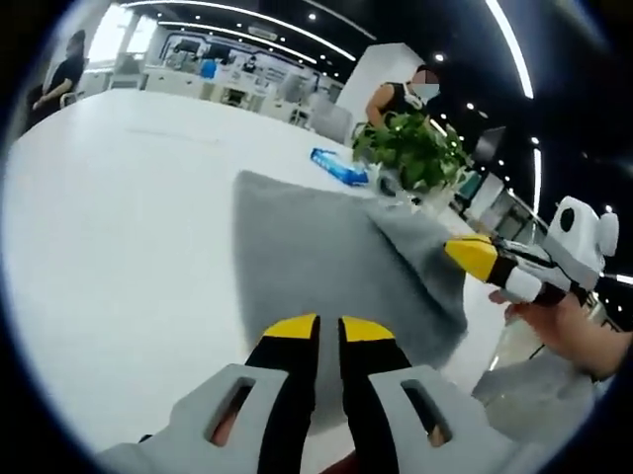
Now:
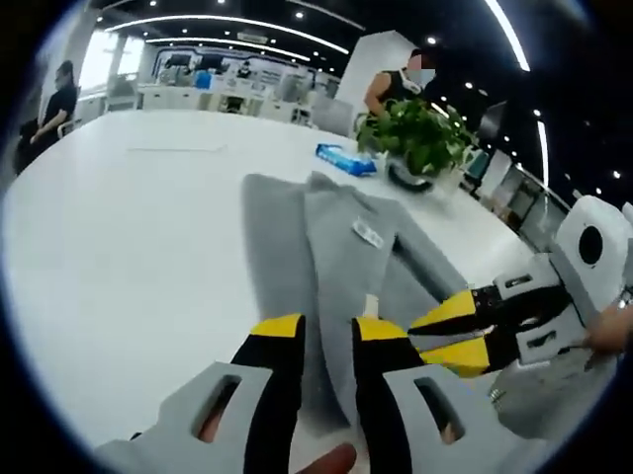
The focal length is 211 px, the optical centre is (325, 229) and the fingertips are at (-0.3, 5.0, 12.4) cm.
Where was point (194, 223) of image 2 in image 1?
[184, 214]
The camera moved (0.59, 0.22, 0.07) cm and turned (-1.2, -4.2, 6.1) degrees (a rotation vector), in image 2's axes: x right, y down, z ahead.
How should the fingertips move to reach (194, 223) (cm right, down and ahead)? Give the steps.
In image 1: (184, 214)
Lens distortion: too large to triangulate
Depth by eye ≈ 20.8 cm
Right of the camera ≈ -15.0 cm
Down from the camera ≈ -0.7 cm
From the fingertips = (right, down, depth) - fingertips = (-15.0, -0.7, 20.8) - (-0.3, 5.0, 12.4) = (-14.7, -5.7, 8.4) cm
If I closed now, would that point be between the fingertips? no
